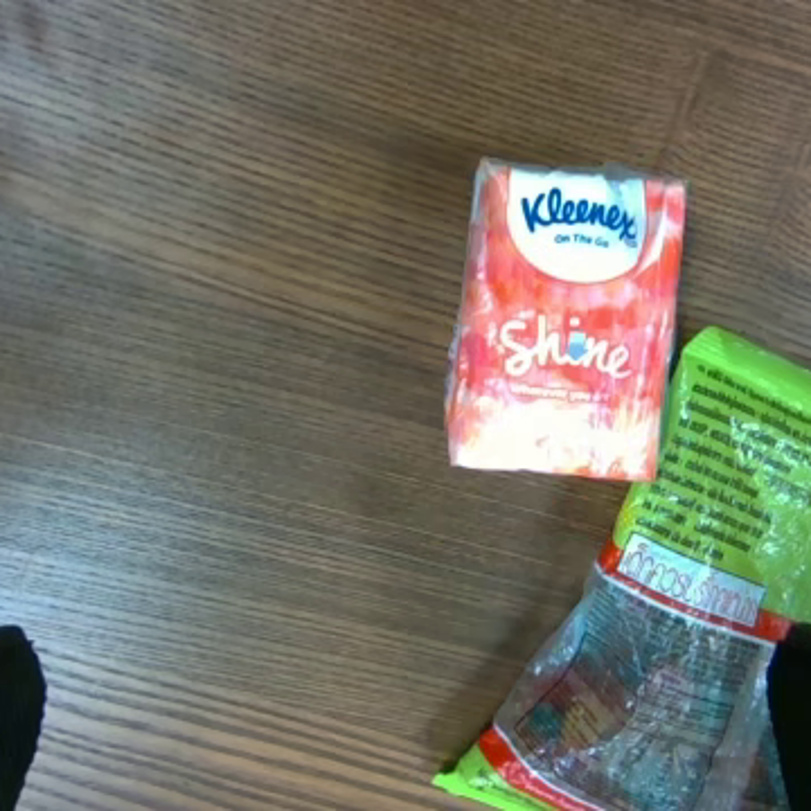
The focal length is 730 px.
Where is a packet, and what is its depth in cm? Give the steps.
Pixel: (575, 239)
Edges: (550, 472), (578, 169)
Size in the image = sqrt((578 - 550)**2 + (472 - 169)**2) = 304 px
Actual size ~ 7.3 cm
Distance = focal length * actual size / size in the image = 730 * 7.3 / 304 = 17.5 cm
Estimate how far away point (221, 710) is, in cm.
23.4
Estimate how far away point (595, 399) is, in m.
0.179
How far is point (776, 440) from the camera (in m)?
0.199
